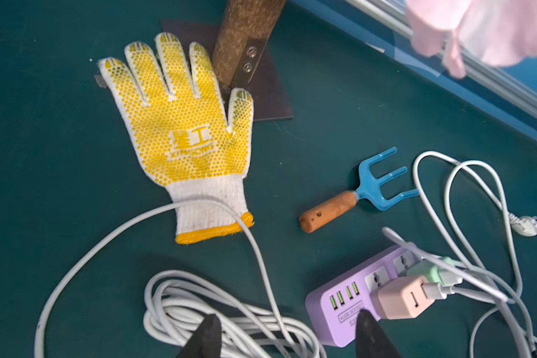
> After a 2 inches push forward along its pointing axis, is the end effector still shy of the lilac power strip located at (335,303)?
yes
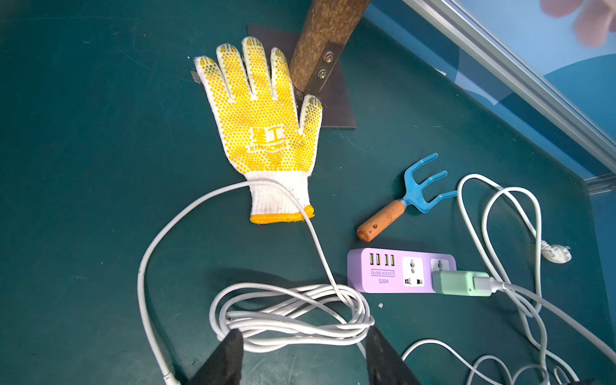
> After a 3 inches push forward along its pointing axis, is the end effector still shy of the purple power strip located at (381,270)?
yes
